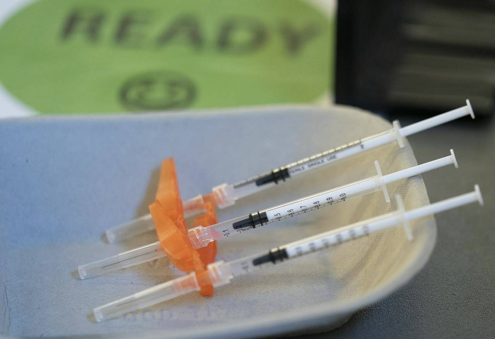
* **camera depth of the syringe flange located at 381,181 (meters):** 0.274
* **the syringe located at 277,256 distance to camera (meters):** 0.268
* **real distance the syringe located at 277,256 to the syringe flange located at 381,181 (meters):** 0.054
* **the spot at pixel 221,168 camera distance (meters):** 0.320
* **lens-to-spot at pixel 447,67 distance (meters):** 0.411
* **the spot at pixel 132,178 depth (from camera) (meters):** 0.317
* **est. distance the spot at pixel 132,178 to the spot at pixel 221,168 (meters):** 0.043
